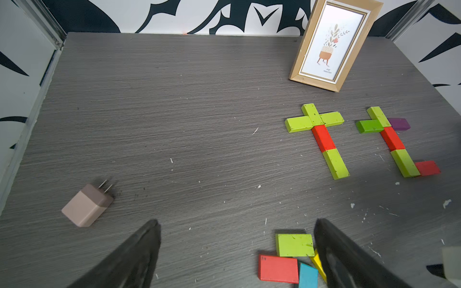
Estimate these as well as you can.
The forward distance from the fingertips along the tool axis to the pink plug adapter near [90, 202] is 11.4 centimetres.
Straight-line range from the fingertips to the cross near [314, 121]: 35.3 centimetres.
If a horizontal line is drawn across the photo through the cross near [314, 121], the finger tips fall below it.
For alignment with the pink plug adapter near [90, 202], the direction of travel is left.
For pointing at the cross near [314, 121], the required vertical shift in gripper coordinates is down.
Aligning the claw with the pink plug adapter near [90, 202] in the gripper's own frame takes 21.8 centimetres to the left and 10.2 centimetres down.
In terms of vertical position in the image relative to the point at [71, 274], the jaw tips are further up.
